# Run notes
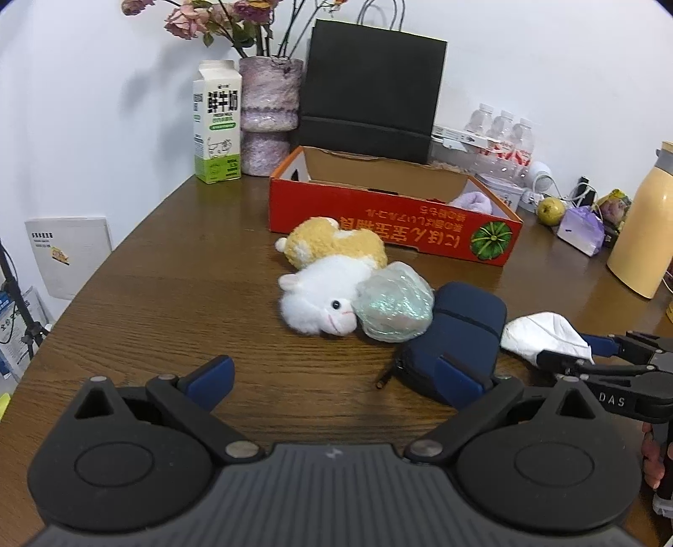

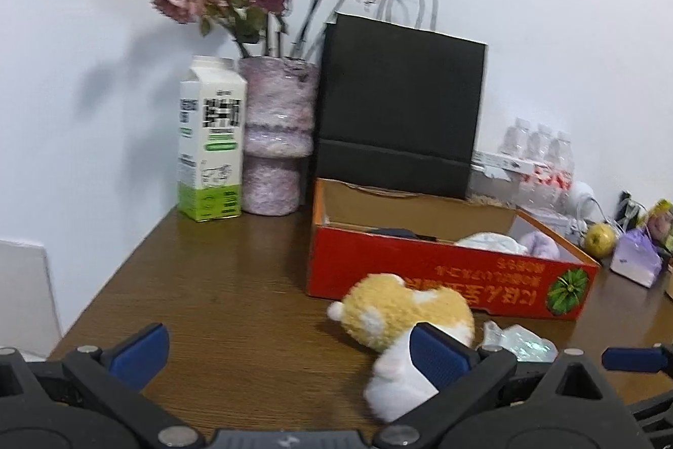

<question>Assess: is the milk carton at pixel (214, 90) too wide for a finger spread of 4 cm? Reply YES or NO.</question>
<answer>YES</answer>
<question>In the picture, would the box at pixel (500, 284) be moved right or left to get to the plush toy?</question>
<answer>Left</answer>
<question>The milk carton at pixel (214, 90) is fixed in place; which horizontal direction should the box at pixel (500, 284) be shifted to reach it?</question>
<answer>Left</answer>
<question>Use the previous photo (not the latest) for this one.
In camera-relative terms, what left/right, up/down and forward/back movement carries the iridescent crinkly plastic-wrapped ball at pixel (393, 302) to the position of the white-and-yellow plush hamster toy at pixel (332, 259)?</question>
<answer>4.2 cm left / 3.2 cm up / 4.5 cm forward</answer>
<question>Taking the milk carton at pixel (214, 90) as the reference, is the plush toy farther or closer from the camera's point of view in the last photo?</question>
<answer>Closer</answer>
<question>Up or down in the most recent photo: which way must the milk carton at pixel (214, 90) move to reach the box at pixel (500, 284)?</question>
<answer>Down</answer>
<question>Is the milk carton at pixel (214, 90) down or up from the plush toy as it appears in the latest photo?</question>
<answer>Up</answer>
